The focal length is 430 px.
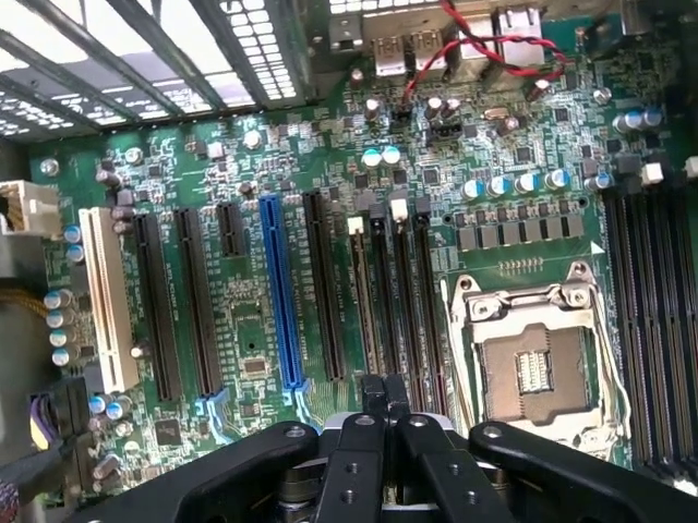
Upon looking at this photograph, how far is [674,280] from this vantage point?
20.6cm

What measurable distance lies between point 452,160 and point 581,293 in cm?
8.8

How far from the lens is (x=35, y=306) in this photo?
20.2 cm

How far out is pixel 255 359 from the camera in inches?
8.23

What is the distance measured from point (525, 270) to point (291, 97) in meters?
0.137

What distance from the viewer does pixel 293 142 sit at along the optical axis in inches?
8.15

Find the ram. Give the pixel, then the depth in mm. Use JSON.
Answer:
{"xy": [361, 299], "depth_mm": 206}

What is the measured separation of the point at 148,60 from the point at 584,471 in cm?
17.5

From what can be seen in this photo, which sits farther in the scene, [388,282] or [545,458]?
[388,282]

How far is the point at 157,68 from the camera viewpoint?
0.155 meters

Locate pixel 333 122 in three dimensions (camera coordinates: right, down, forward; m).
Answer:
(-0.007, -0.069, 0.207)

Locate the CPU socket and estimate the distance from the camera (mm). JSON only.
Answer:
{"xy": [536, 365], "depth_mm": 207}

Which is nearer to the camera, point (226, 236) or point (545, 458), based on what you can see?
point (545, 458)

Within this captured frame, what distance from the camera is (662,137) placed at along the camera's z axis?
0.676 ft

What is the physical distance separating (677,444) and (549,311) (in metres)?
0.093

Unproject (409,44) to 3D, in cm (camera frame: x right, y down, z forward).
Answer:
(2.8, -10.1, 19.4)

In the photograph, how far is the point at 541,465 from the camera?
90 mm

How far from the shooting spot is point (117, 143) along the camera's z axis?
0.678 feet
